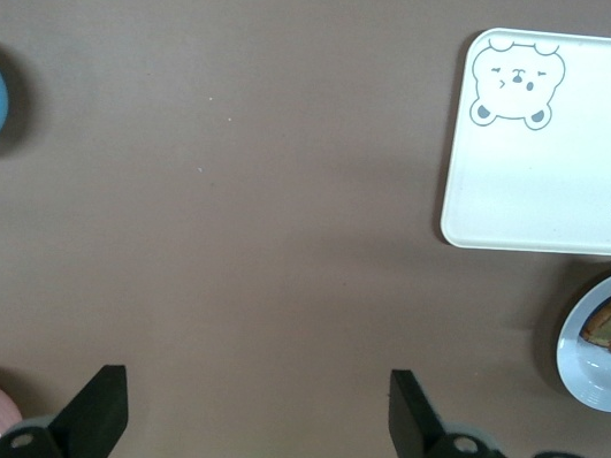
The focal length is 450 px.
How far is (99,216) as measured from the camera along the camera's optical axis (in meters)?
0.55

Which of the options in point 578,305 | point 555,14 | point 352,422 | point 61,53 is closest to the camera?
point 61,53

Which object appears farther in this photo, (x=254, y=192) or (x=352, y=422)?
(x=352, y=422)

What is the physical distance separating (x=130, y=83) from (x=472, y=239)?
468 millimetres

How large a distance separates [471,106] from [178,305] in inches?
17.64

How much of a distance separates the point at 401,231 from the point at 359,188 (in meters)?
0.08

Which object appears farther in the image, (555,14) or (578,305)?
(578,305)

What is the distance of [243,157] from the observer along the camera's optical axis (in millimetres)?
543

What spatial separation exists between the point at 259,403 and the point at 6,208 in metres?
0.42

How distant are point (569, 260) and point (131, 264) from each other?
22.96 inches

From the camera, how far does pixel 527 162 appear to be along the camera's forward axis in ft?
1.88

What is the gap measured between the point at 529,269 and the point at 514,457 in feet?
1.00

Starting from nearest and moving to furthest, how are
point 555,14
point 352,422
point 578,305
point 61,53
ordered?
1. point 61,53
2. point 555,14
3. point 578,305
4. point 352,422

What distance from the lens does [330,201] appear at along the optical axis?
567mm

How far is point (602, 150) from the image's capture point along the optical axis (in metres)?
0.58

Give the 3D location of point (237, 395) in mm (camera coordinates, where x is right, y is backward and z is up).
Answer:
(-96, -624, -234)

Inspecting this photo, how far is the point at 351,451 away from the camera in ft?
2.18

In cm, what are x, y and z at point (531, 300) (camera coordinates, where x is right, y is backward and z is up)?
(31.1, -62.7, -9.9)

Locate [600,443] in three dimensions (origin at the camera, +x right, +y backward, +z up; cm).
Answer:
(45.0, -69.9, -32.8)

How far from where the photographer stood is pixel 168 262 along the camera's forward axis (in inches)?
22.37

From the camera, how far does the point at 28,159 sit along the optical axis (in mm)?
521

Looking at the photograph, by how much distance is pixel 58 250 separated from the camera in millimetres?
552

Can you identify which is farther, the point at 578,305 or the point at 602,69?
the point at 578,305
